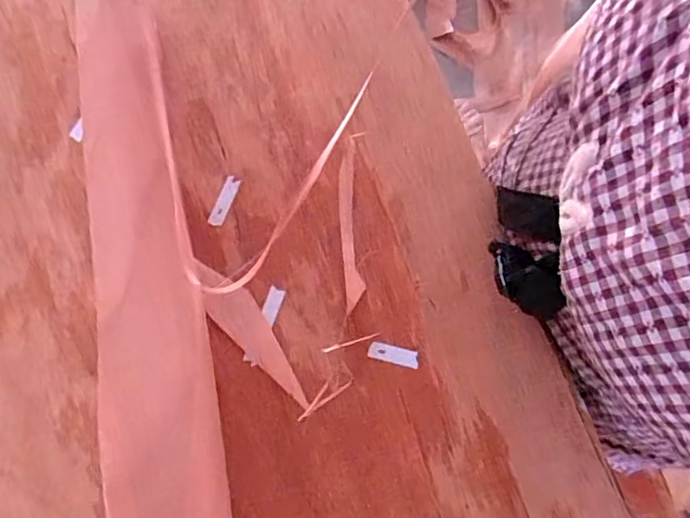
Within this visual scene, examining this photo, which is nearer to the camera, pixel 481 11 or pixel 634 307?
pixel 634 307

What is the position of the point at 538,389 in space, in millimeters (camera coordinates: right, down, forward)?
(160, 109, 440)

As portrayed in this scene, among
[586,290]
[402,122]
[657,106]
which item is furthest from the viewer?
[402,122]

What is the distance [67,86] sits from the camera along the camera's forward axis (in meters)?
0.515

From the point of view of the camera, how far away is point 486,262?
461 millimetres

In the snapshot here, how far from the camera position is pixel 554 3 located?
5.051 feet

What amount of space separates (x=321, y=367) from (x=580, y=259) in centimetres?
23.1

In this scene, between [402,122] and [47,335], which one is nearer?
[47,335]

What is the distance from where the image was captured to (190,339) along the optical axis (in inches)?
17.14

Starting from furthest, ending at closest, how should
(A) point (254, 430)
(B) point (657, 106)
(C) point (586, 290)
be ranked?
(A) point (254, 430), (C) point (586, 290), (B) point (657, 106)

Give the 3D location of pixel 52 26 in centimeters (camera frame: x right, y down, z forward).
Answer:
(-29.1, -23.0, 52.2)

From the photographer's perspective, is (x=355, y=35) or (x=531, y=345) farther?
(x=355, y=35)

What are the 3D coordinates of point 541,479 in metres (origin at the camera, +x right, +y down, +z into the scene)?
(0.157, 0.176, 0.418)

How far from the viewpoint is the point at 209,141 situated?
0.494 metres

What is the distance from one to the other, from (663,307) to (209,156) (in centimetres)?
38.6

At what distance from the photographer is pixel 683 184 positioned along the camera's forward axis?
0.216 metres

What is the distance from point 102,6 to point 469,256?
422mm

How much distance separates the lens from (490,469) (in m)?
0.418

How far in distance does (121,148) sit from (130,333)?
0.551 feet

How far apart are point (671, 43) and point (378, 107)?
283 mm

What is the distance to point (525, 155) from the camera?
1.448ft

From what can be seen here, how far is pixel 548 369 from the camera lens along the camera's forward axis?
0.445m

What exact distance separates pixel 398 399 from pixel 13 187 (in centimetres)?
39.9
